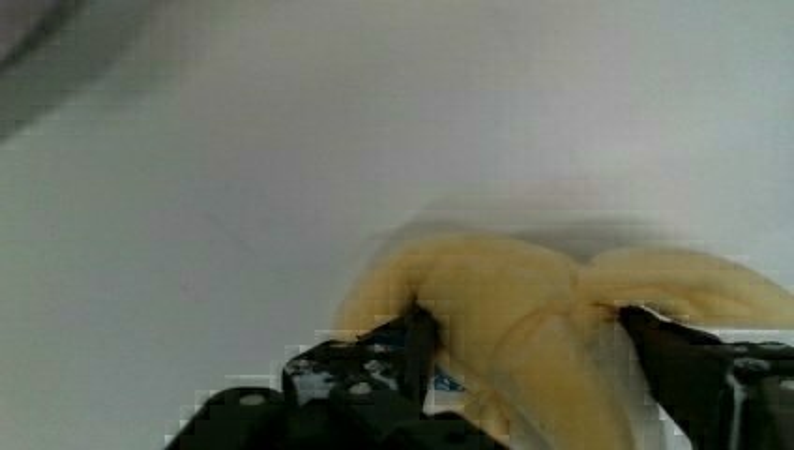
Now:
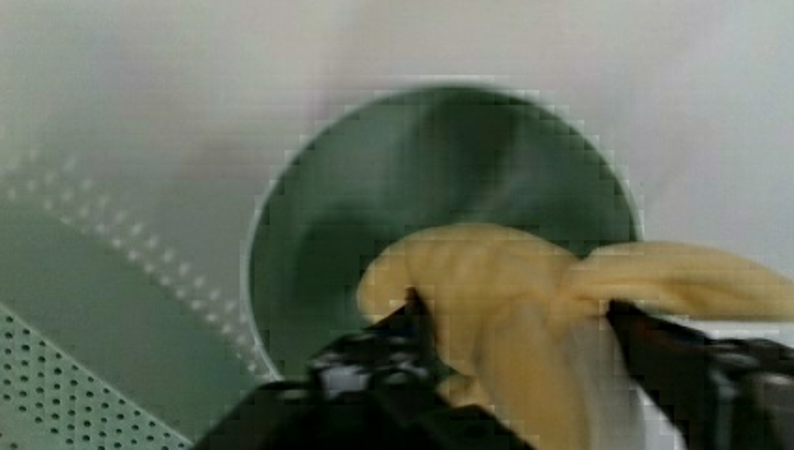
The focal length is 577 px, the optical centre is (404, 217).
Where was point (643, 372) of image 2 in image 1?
on the gripper
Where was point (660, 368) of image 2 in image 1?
on the gripper
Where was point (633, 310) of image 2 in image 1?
moved
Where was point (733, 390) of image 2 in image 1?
on the gripper
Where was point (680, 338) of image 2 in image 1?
on the gripper
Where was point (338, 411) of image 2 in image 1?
on the gripper
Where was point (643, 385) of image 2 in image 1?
on the gripper
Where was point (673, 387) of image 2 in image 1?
on the gripper
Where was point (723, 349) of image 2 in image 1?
on the gripper
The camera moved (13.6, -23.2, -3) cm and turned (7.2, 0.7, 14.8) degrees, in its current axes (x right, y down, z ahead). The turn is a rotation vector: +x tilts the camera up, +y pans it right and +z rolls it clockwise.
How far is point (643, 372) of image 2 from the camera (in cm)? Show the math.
Match in image 1: it moves with the camera, so can't triangulate
Depth: about 15.3 cm
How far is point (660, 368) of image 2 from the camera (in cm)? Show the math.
Match in image 1: it moves with the camera, so can't triangulate
Depth: about 14.1 cm
